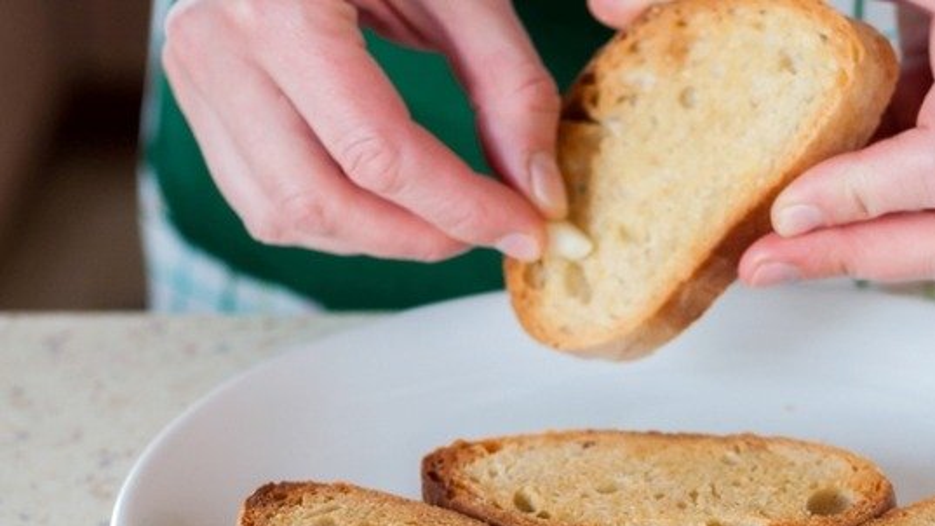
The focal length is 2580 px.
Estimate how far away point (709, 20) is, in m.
0.66
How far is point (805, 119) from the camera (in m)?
0.63
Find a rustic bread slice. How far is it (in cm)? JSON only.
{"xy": [662, 500], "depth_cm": 59.7}
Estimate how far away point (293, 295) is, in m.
0.82
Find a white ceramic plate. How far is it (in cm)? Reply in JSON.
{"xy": [704, 382], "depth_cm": 68.2}
